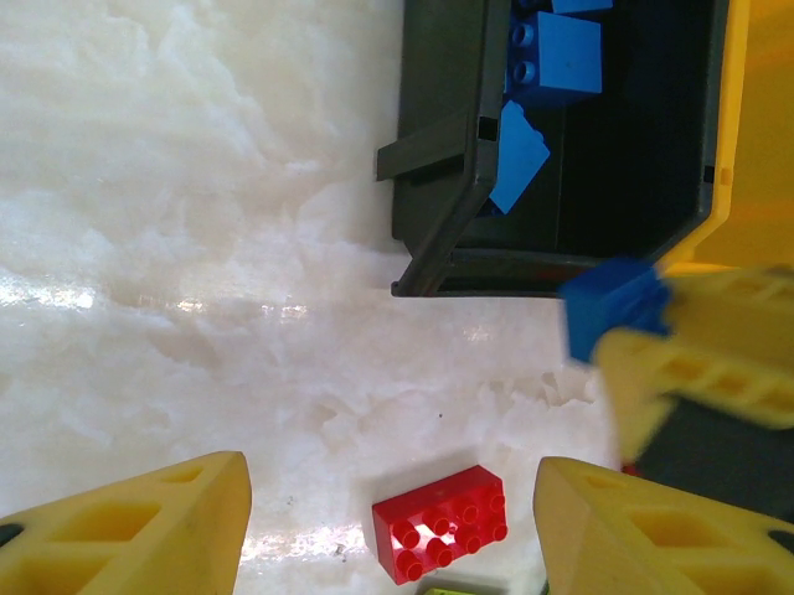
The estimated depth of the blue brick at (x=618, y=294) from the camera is 15.8 cm.
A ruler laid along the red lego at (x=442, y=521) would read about 6.6 cm.
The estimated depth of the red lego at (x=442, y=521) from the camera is 22.7 cm.
